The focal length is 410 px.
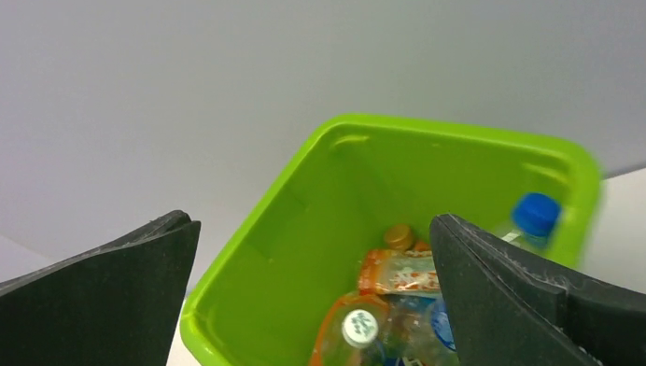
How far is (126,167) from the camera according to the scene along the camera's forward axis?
0.654 metres

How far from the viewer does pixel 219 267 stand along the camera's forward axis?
1.362 ft

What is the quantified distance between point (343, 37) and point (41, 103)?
0.432 meters

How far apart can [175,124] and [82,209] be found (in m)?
0.291

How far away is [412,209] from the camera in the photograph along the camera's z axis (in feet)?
1.749

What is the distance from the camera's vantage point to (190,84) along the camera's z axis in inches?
21.31

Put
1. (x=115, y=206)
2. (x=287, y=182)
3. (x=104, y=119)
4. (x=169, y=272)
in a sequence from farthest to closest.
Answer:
(x=115, y=206) → (x=104, y=119) → (x=287, y=182) → (x=169, y=272)

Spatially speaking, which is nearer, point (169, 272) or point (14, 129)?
point (169, 272)

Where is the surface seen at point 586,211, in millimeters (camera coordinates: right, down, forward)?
(181, 19, 278)

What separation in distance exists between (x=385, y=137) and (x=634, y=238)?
0.448 m

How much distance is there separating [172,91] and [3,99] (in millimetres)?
240

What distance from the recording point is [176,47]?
19.75 inches

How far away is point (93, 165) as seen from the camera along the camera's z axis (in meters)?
0.650

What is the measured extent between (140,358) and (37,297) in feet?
0.151

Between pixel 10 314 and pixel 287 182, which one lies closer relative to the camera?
pixel 10 314

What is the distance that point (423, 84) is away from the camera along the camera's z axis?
540 millimetres

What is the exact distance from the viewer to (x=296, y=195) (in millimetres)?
464

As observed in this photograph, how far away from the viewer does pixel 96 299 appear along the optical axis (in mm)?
86

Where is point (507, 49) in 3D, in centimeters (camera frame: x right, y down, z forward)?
(23.2, -16.9, 50.2)

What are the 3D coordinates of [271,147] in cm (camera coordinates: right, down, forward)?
(-8.0, -5.4, 62.4)

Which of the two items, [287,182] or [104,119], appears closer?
[287,182]

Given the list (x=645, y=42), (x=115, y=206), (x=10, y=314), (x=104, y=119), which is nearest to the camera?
(x=10, y=314)

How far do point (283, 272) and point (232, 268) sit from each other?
0.069 m
